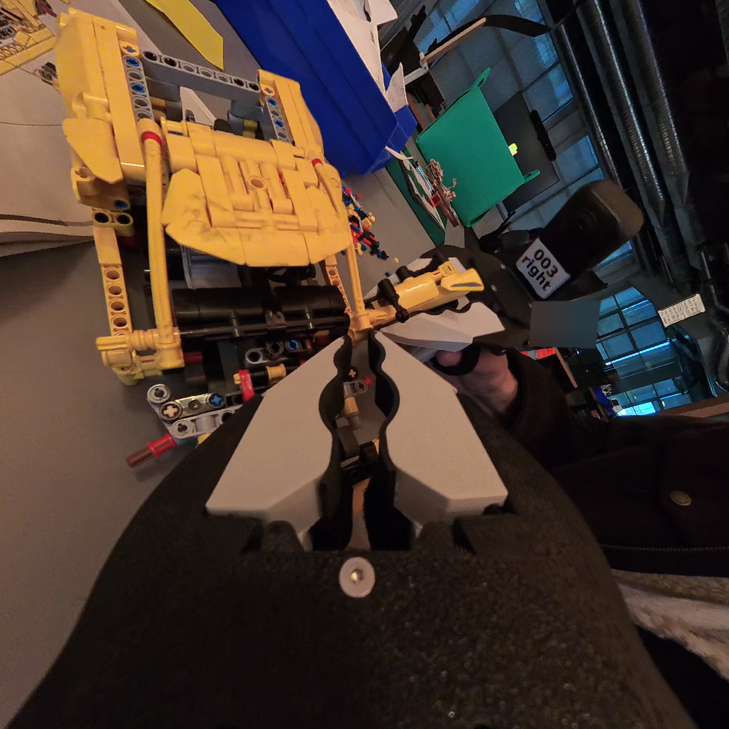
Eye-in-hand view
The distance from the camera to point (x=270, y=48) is 363 mm.
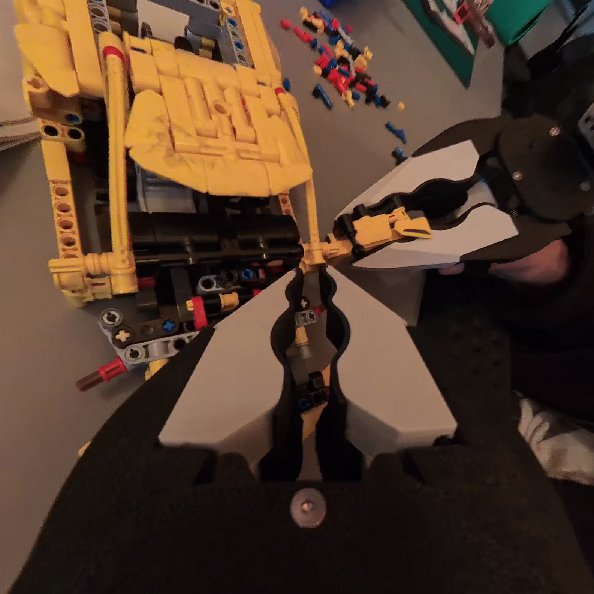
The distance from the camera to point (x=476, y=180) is 199 mm.
